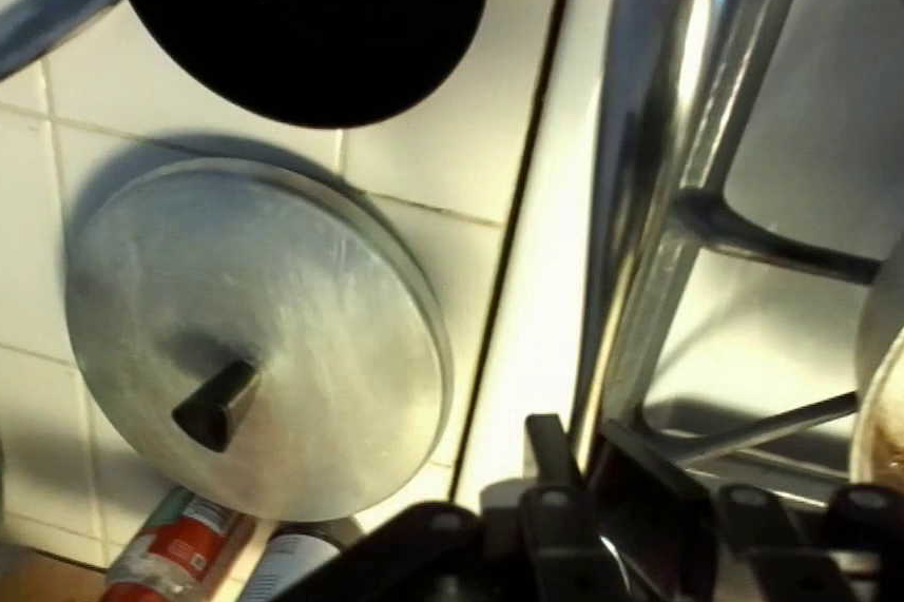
If I add a logo on one half, which half makes it overlap the black handle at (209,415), left or right?
Answer:
Left
A card covers exactly one half of the image, right or left. Which half must it be if the black handle is showing?
Answer:
Right
